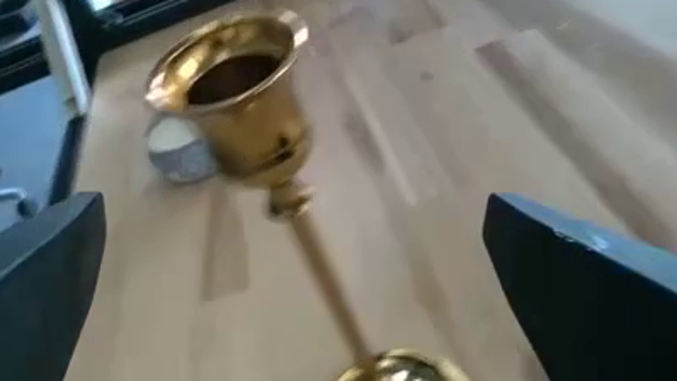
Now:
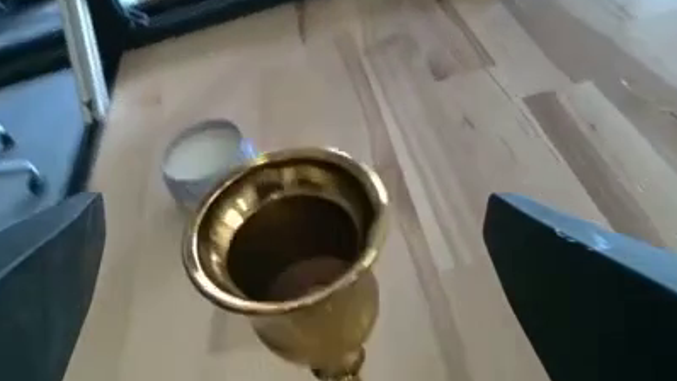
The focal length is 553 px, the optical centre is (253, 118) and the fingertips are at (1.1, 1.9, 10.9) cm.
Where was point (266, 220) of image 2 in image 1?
[218, 81]
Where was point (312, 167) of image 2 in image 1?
[248, 26]
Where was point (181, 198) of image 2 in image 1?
[166, 169]
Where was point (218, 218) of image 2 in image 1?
[179, 66]
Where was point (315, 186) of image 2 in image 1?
[253, 42]
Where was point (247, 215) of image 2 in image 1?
[204, 68]
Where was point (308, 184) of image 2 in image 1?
[248, 42]
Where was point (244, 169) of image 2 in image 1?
[196, 36]
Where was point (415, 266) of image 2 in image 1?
[384, 205]
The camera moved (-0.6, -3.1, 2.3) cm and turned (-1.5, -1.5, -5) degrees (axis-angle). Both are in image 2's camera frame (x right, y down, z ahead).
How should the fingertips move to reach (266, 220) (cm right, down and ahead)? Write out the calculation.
In image 1: (218, 81)
Lens distortion: small
Corrected for the turn = (218, 81) rotated by (1.5, 1.5, 5) degrees = (236, 64)
Disparity in y = 64 - 220 = -156 px
Pixels from centre = 64 - 118 = -54 px
Depth = (focal length * move down - pixels from centre * move ahead) / disparity = (553 * (-3.1) - (-54) * 2.3) / (-156) = (-1714.3 - (-124.2)) / (-156) = -1590.1 / (-156) = 10.2 cm
Right of the camera = (x - centre x) * depth / focal length = (266 - 253) * 10.2 / 553 = 0.2 cm
Down from the camera = (y - centre y) * depth / focal length = (220 - 118) * 10.2 / 553 = 1.9 cm
From the fingertips = (right, down, depth) - fingertips = (0.2, 1.9, 10.2) - (1.1, 1.9, 10.9) = (-0.9, 0.0, -0.7) cm
Would closing now pinch that exact spot? yes
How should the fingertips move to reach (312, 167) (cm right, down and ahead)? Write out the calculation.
In image 1: (248, 26)
Lens distortion: small
Corrected for the turn = (248, 26) rotated by (1.5, 1.5, 5) degrees = (271, 12)
Disparity in y = 12 - 167 = -155 px
Pixels from centre = 12 - 118 = -106 px
Depth = (focal length * move down - pixels from centre * move ahead) / disparity = (553 * (-3.1) - (-106) * 2.3) / (-155) = (-1714.3 - (-243.8)) / (-155) = -1470.5 / (-155) = 9.5 cm
Right of the camera = (x - centre x) * depth / focal length = (312 - 253) * 9.5 / 553 = 1.0 cm
Down from the camera = (y - centre y) * depth / focal length = (167 - 118) * 9.5 / 553 = 0.8 cm
From the fingertips = (right, down, depth) - fingertips = (1.0, 0.8, 9.5) - (1.1, 1.9, 10.9) = (-0.1, -1.1, -1.4) cm
Would closing now pinch that exact spot? maybe
